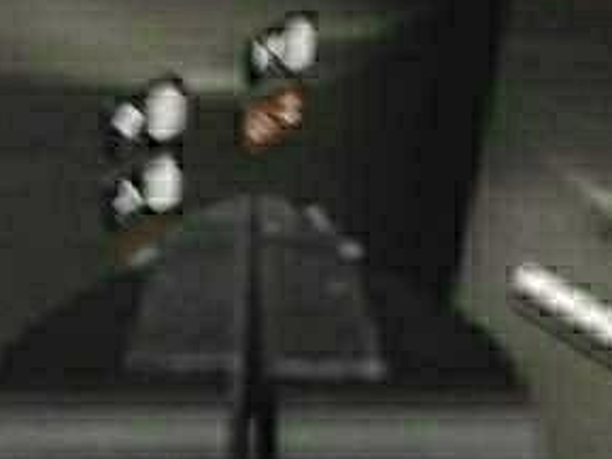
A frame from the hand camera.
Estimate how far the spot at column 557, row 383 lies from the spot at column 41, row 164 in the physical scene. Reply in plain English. It comes to 32.7 cm.
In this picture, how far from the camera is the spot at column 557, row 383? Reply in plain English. 74.0 cm.
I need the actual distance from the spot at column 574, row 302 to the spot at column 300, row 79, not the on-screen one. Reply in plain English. 16.4 cm or so.
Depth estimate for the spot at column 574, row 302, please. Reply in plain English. Depth: 65.8 cm.
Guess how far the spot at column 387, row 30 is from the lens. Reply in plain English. Maybe 68.1 cm.
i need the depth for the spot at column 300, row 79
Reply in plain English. 64.4 cm.
